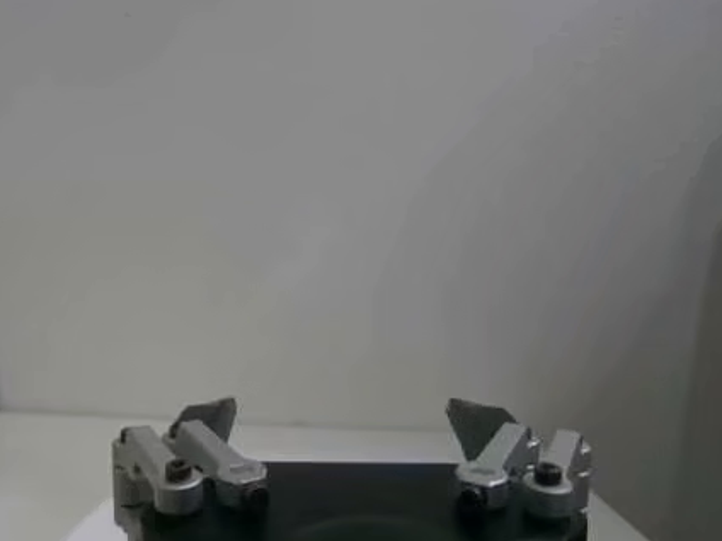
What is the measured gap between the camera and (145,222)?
61.5cm

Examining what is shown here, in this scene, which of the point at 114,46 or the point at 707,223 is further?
the point at 707,223

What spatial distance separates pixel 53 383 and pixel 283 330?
27.0cm

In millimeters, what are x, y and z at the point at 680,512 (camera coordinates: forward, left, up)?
(688, -376, -287)

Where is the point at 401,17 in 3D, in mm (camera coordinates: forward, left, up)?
(616, -42, 272)

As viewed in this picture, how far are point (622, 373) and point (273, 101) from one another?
0.50m

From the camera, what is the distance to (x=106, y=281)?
24.12 inches

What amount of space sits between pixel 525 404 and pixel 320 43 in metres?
0.46

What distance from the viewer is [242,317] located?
0.63m

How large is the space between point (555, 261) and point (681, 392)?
0.709 feet

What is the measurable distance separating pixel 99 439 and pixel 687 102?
0.72 meters

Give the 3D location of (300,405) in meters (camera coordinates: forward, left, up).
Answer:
(0.639, 0.070, -0.155)

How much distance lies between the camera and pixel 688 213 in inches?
25.99

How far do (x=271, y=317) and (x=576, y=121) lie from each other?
400 millimetres

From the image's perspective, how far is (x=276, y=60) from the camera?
2.002 feet

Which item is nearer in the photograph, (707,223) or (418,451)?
(418,451)

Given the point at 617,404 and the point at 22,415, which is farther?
the point at 617,404

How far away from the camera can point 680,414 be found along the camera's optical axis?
26.68 inches

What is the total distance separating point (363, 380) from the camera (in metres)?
0.64

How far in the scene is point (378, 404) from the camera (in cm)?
64.6

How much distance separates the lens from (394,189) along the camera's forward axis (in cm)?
63.0
